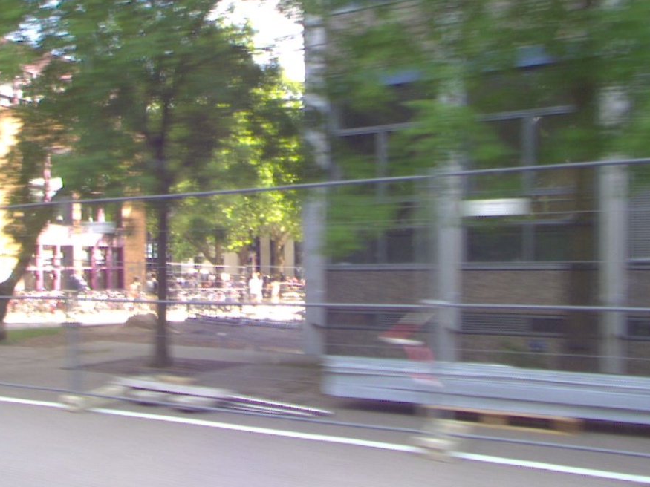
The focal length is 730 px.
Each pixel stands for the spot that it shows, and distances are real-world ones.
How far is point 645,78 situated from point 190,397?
15.0 feet

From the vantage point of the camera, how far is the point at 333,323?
15080 millimetres

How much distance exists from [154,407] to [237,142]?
14.0 feet

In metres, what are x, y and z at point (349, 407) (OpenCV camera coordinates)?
(0.22, 1.52, 7.07)

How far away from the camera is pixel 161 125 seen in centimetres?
995

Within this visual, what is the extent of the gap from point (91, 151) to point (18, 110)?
1640 mm

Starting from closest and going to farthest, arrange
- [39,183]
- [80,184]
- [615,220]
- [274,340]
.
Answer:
[80,184]
[39,183]
[615,220]
[274,340]

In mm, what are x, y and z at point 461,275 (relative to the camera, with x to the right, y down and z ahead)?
(2467, 575, 13956)

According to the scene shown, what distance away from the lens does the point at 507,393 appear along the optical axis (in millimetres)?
6281

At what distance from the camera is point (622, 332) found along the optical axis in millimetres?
12659

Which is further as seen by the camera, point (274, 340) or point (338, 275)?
point (274, 340)

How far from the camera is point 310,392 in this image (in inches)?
311

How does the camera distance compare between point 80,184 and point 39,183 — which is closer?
point 80,184

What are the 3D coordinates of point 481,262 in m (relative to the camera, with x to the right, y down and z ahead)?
(2.81, 0.36, 13.94)

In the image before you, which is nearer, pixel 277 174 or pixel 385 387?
pixel 385 387

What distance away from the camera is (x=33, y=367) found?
9.48m

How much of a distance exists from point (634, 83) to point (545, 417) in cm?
256

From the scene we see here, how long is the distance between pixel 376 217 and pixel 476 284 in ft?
24.3

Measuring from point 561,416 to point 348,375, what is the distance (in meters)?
1.84

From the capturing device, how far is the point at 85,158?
6787 millimetres

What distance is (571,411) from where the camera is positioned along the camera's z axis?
20.0 feet

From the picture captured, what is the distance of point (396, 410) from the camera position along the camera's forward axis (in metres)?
6.96

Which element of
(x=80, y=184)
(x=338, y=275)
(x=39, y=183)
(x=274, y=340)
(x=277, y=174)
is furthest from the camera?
(x=274, y=340)
